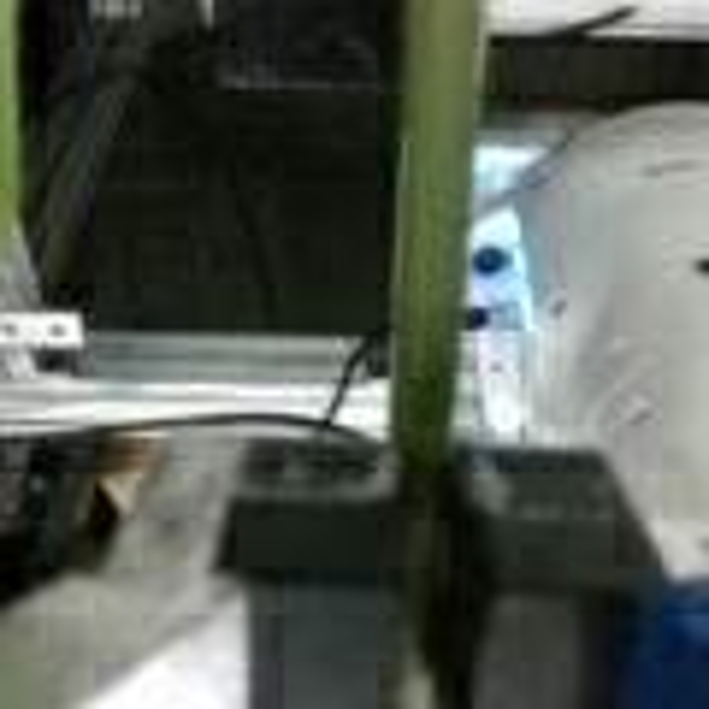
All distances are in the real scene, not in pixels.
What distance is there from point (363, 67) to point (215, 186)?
1.223 meters

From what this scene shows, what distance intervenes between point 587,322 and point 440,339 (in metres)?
0.307

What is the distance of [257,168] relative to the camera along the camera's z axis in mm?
1516

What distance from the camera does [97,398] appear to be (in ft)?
1.903

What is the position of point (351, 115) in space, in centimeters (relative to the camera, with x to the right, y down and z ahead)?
(-5.2, -44.4, 149.2)

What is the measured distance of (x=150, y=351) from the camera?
593 mm

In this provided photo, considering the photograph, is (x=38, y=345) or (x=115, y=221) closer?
(x=38, y=345)

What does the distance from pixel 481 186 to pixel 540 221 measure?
2.18 inches

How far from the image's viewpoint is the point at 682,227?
1.194 feet

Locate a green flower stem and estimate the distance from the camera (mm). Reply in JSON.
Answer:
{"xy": [434, 268], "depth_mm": 71}

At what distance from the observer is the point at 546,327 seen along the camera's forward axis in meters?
0.387

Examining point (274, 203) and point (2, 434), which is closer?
point (2, 434)

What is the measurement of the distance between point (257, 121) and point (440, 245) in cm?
149.2

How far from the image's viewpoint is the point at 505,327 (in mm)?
450

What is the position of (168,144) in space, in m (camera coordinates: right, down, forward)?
(-0.333, -0.369, 1.398)

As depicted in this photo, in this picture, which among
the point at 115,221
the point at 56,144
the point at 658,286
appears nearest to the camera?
the point at 658,286

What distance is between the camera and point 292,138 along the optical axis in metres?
1.500

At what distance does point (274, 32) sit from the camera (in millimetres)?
269
